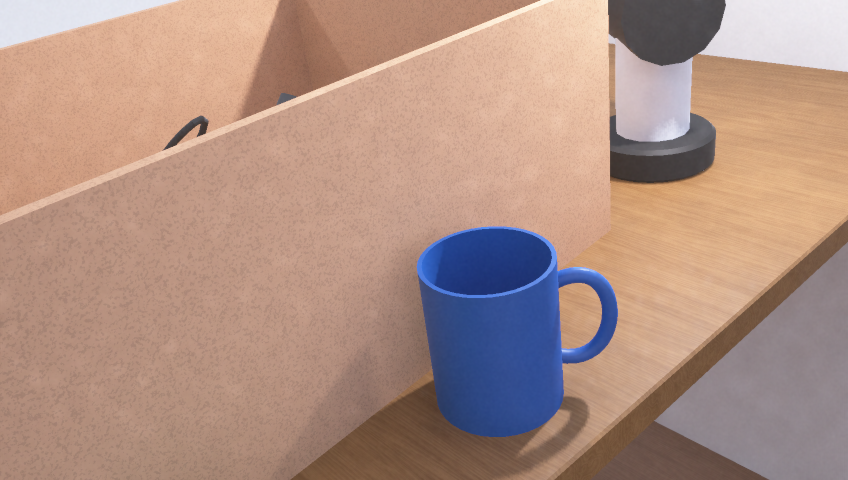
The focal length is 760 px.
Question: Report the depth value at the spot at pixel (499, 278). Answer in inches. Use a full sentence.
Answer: The estimated depth of the spot at pixel (499, 278) from the camera is 20.3 inches.

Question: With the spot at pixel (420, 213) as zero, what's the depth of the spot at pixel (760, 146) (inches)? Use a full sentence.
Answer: The front-to-back separation from the spot at pixel (420, 213) back to the spot at pixel (760, 146) is 12.2 inches.

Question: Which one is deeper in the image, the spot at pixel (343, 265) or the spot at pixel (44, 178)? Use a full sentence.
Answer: Of the spot at pixel (44, 178) and the spot at pixel (343, 265), the more remote from the camera is the spot at pixel (44, 178).

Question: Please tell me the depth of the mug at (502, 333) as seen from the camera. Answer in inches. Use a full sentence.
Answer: The z-distance from the camera to the mug at (502, 333) is 17.3 inches.

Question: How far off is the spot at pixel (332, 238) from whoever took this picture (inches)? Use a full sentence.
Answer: The camera depth at the spot at pixel (332, 238) is 17.4 inches.

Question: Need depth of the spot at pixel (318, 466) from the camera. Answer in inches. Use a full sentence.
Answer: The distance between the lens and the spot at pixel (318, 466) is 18.6 inches.

